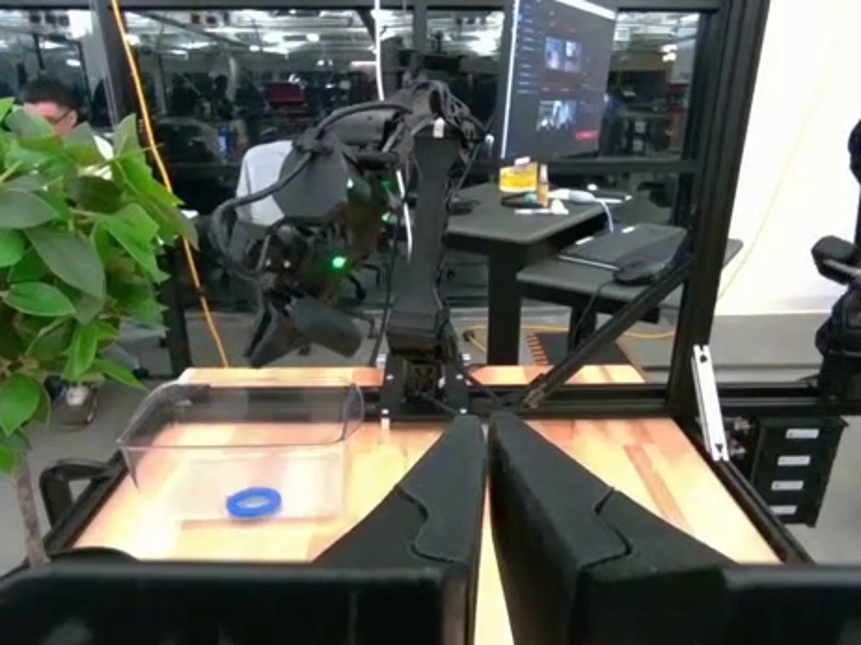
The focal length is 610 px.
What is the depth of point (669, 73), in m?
3.424
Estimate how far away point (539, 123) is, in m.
1.368
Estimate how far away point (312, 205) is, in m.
0.517
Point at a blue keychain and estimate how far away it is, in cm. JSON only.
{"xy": [254, 502], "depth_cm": 67.9}
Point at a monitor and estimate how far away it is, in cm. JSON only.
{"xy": [558, 40], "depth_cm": 133.1}
